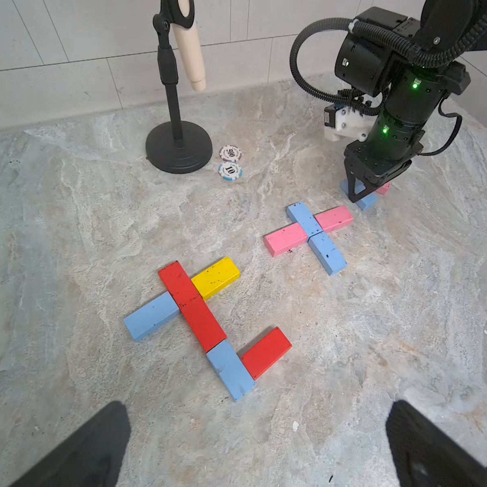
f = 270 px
1. How far would my fingertips travel in a straight line to get to the yellow block at (223, 272)?
279 millimeters
2. Distance and direction, both horizontal and vertical, from the gripper's aim to the cream cylindrical microphone at (187, 39)?
Left: 97 millimeters; up: 166 millimeters
3. Tell me how far into the scene the blue bar block at (298, 214) sits, measured from the camera.
432 millimeters
4. how much do we shift the wrist sideways to center the fingers on the blue bar block at (298, 214)
Right: 63 millimeters
5. Sideways, where's the blue end block at (236, 378) compared to the fingertips?
Left: 26 millimeters
6. How far does the TCP still need to travel forward to reach the level of the blue foot block at (328, 254)?
298 millimeters
7. How far should the end effector advance along its axis to be level with the blue end block at (236, 378)?
154 millimeters
